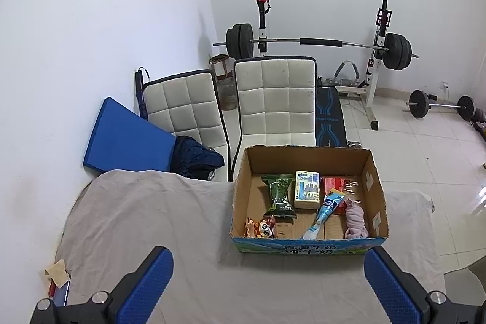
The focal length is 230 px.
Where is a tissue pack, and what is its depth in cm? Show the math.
Pixel: (306, 190)
Opposite edges: (306, 209), (308, 171)
Apparent size = sqrt((308 - 306)**2 + (209 - 171)**2) = 38 px
Physical size ~ 10.0 cm
Depth = focal length * physical size / apparent size = 230 * 10.0 / 38 = 60.5 cm
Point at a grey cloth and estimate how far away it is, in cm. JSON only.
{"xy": [173, 225], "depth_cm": 57.7}
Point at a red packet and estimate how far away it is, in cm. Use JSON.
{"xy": [335, 184], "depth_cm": 58.4}
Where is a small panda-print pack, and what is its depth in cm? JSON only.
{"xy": [261, 228], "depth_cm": 50.5}
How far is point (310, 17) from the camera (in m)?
1.661
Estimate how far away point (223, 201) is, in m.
0.621
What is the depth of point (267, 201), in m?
0.615
